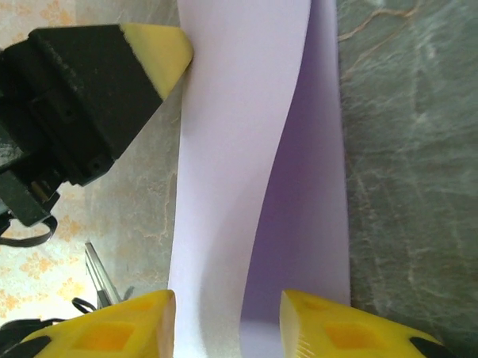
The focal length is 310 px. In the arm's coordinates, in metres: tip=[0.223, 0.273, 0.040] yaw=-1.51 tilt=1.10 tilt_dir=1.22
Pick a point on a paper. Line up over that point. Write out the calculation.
Paper: pixel (248, 43)
Going straight down, the gripper lands at: (294, 287)
Gap right in the picture ≈ -0.027 m
Gap up in the picture ≈ 0.089 m
Picture right, in the arm's axes = (cos(yaw), sin(yaw)) = (cos(-1.51), sin(-1.51)) = (0.061, -0.998)
Picture up, in the arm's axes = (-sin(yaw), cos(yaw)) = (0.998, 0.061)
Move = gap right × picture right + gap up × picture up = -0.027 × (0.061, -0.998) + 0.089 × (0.998, 0.061) = (0.087, 0.032) m
New position = tip + move = (0.223, 0.273) + (0.087, 0.032) = (0.310, 0.305) m
Distance to move = √(0.087² + 0.032²) = 0.093 m
Lined up before moving (within 0.02 m)? 0.093 ≥ 0.02, so no
